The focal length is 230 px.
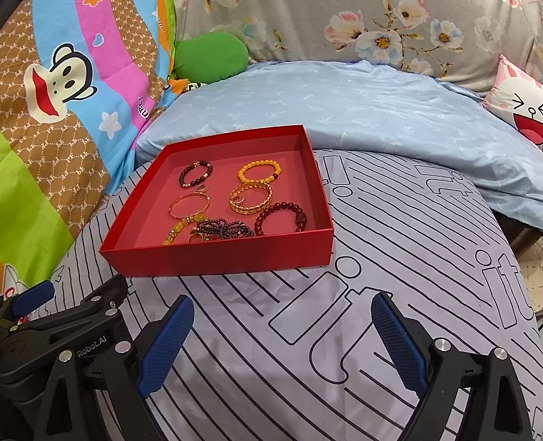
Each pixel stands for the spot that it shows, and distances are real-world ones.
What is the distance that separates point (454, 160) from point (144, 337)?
478 mm

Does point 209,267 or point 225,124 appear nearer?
point 209,267

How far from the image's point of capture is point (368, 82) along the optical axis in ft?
2.187

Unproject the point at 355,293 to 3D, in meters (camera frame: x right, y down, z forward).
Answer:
(0.075, 0.065, 0.193)

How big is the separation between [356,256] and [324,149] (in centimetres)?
22.7

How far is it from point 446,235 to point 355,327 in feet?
0.541

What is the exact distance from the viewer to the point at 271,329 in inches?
7.07

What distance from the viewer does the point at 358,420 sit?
0.114 m

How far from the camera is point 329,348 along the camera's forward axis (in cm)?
16.1

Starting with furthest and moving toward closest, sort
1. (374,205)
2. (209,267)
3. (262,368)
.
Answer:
(374,205), (209,267), (262,368)

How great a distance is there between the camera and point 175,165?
1.301 feet

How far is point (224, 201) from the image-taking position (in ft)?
1.015

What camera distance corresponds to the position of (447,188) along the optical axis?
286 millimetres

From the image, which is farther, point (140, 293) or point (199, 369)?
point (140, 293)

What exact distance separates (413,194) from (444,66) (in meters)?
1.022

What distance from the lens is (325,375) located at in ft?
0.478

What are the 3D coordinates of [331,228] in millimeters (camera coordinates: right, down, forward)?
(48, 6, 185)

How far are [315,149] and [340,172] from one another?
0.078 m

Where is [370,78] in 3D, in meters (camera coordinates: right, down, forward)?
(0.361, -0.540, 0.707)

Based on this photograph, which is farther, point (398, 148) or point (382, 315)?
point (398, 148)

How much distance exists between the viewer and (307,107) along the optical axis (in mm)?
460

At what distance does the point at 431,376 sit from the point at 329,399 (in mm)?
118

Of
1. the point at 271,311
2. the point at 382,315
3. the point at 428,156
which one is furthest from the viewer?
the point at 428,156
